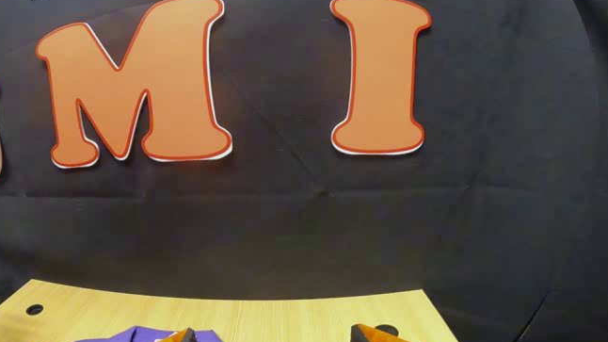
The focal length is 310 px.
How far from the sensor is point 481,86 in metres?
0.445

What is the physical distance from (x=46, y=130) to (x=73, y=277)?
1.453ft

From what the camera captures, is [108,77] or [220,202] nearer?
[108,77]

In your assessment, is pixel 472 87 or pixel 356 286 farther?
pixel 356 286

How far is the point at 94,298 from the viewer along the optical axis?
0.550m

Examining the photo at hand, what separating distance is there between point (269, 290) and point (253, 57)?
52.3cm

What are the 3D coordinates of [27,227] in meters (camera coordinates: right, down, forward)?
(-0.643, 0.129, 0.471)

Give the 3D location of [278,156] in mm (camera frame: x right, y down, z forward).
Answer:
(-40, -25, 468)

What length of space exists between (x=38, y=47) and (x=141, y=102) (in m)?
0.266

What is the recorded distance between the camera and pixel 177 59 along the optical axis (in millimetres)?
383

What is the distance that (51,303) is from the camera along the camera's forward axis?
19.01 inches

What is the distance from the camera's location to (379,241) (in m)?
0.565

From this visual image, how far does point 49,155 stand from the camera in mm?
416

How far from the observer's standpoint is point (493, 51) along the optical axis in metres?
0.418

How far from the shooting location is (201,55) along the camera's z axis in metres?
0.386

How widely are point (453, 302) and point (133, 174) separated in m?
0.785

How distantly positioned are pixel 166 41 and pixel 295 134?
25.3 cm

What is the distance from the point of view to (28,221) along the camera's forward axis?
0.466 metres

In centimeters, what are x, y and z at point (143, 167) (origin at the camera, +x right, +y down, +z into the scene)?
(-26.5, -1.3, 45.0)

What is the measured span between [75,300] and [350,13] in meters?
0.902

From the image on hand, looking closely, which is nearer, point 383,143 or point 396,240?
point 383,143
